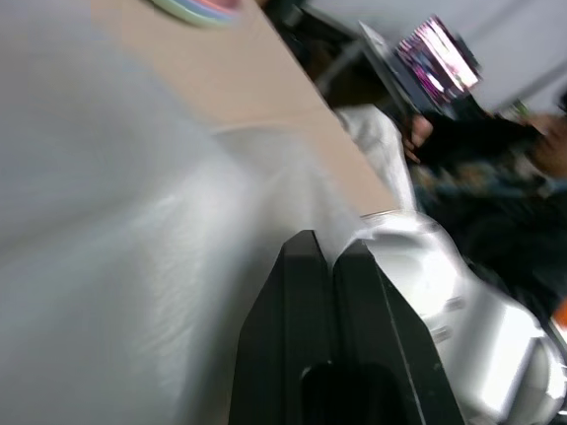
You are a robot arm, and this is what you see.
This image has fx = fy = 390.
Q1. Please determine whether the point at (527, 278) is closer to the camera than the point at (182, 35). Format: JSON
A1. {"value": false}

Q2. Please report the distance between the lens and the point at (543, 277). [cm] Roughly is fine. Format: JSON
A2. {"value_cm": 88}

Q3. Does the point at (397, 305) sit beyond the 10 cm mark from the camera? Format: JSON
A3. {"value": false}

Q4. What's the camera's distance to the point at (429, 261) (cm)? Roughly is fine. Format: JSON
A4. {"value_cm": 13}

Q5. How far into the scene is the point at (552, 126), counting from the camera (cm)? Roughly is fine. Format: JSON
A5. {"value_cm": 92}

